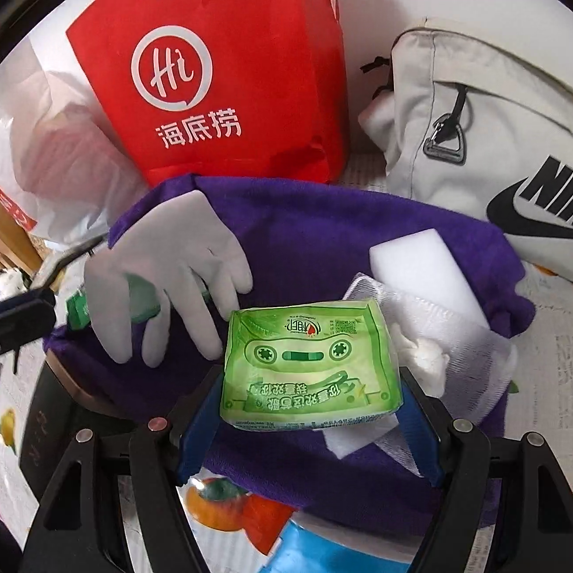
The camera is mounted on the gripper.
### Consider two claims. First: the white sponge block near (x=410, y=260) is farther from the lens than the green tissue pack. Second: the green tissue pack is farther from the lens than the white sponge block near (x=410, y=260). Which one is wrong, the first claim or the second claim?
The second claim

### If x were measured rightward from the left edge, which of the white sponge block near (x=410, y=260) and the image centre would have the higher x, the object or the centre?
The object

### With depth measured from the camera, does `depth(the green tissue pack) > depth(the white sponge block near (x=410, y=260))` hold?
No

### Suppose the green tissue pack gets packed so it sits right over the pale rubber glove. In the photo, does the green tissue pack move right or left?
Left

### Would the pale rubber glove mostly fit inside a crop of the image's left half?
Yes

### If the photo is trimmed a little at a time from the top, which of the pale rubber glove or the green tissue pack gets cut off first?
The pale rubber glove

